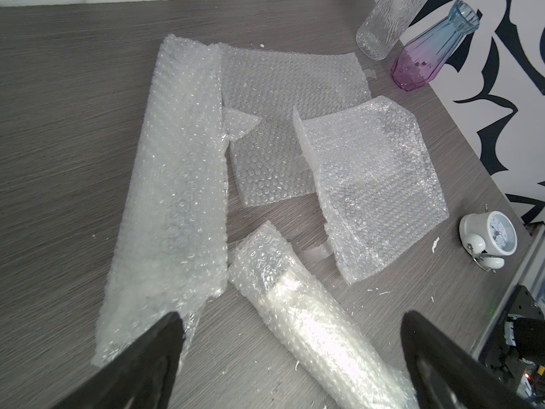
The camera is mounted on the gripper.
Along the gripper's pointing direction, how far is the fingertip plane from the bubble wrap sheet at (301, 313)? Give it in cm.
9.8 centimetres more.
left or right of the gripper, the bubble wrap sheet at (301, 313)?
Right.
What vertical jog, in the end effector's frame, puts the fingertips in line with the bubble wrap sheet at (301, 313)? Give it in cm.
The gripper should go 11.9 centimetres down.
